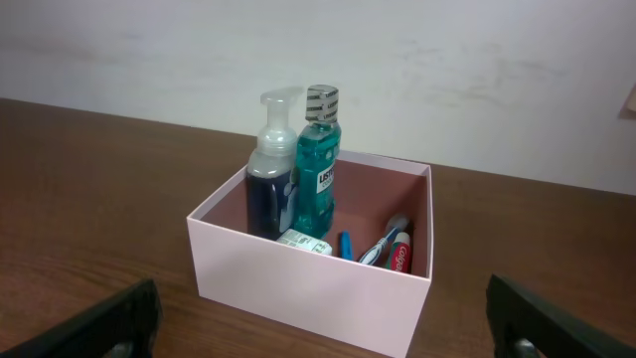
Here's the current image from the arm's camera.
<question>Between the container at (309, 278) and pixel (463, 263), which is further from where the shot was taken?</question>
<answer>pixel (463, 263)</answer>
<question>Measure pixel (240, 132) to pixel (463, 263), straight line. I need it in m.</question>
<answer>0.49</answer>
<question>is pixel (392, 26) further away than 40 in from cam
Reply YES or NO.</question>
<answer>NO</answer>
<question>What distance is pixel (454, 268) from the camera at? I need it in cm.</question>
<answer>36</answer>
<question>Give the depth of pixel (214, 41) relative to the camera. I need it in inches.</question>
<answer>24</answer>
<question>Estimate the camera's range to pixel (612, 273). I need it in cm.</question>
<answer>37</answer>
